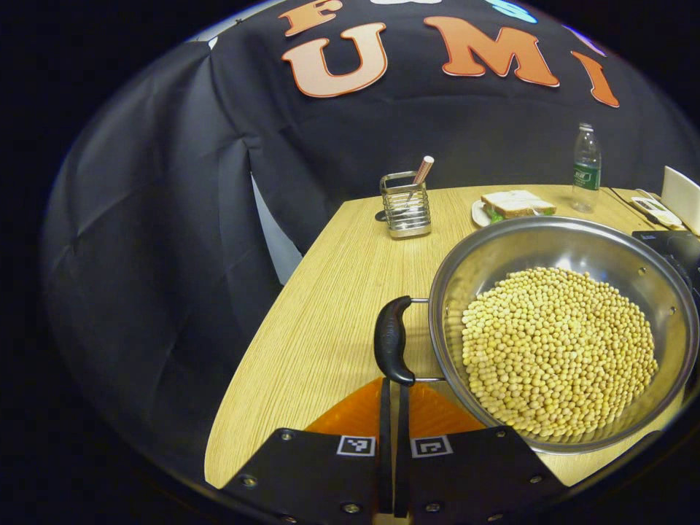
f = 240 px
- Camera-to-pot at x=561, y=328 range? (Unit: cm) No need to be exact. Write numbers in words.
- fourteen centimetres
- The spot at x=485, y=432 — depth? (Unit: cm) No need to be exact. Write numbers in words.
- five centimetres
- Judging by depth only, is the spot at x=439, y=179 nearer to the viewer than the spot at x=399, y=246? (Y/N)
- N
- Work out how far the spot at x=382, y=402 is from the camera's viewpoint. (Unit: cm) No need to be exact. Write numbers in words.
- ten centimetres
